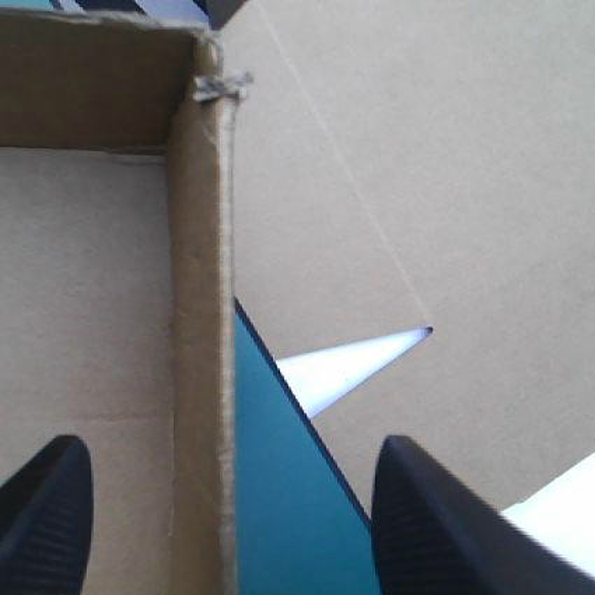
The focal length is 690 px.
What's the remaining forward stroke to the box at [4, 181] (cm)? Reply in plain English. For the fingertips to be even with the box at [4, 181], the arm must advance 13.4 centimeters.
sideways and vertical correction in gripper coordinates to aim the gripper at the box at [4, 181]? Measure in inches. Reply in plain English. The alignment correction needed for the box at [4, 181] in the gripper's frame is 3.0 inches to the left and 1.1 inches up.
